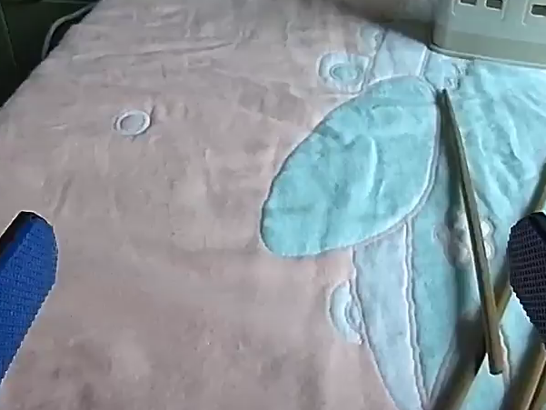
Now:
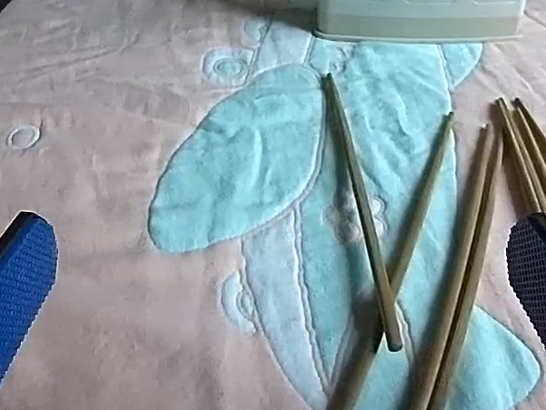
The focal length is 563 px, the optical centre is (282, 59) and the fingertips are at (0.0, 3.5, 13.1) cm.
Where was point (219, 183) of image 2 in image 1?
[334, 190]
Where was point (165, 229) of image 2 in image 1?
[278, 231]
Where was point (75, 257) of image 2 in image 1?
[185, 251]
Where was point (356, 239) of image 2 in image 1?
[465, 259]
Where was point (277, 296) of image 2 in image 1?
[385, 310]
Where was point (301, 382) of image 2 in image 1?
[401, 397]
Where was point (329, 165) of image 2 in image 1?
[442, 182]
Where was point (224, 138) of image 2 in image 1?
[340, 145]
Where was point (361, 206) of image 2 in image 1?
[472, 226]
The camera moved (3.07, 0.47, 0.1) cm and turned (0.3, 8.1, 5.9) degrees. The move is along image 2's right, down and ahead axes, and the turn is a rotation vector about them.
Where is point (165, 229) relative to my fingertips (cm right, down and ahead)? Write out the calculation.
Match in image 1: (278, 231)
Lens distortion: too large to triangulate
Estimated depth ≈ 30.5 cm
Right of the camera ≈ -6.7 cm
Down from the camera ≈ 9.7 cm
From the fingertips = (right, down, depth) - fingertips = (-6.7, 9.7, 30.5) - (0.0, 3.5, 13.1) = (-6.7, 6.2, 17.4) cm
Between the fingers? no
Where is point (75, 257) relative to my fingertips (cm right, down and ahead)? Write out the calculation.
Match in image 1: (185, 251)
Lens distortion: too large to triangulate
Estimated depth ≈ 28.3 cm
Right of the camera ≈ -11.5 cm
Down from the camera ≈ 11.0 cm
From the fingertips = (right, down, depth) - fingertips = (-11.5, 11.0, 28.3) - (0.0, 3.5, 13.1) = (-11.5, 7.5, 15.2) cm
Between the fingers? no
